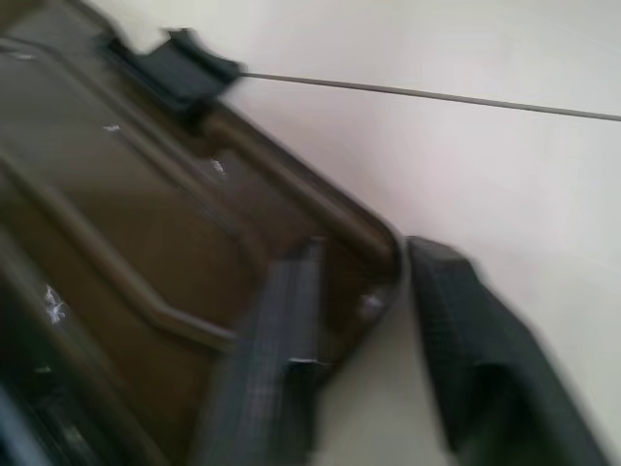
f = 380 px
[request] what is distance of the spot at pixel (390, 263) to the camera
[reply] ~9.2 cm
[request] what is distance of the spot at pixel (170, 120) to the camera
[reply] ~12.7 cm
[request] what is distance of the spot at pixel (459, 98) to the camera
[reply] ~12.2 cm
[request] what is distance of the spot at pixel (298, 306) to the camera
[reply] ~6.8 cm
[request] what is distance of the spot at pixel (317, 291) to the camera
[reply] ~7.2 cm
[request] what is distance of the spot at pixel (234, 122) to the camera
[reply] ~12.1 cm
